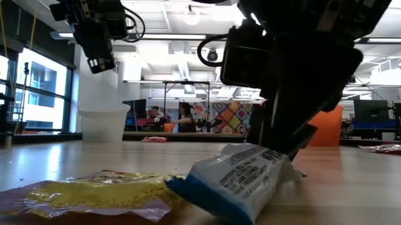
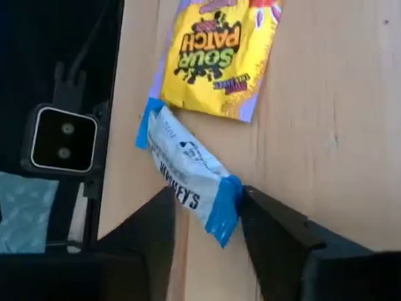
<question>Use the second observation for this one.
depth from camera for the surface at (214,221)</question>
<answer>10.9 cm</answer>
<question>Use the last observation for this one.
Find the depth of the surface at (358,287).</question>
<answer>4.6 cm</answer>
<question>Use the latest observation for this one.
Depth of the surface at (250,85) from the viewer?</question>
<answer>12.5 cm</answer>
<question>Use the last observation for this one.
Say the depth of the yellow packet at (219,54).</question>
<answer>13.8 cm</answer>
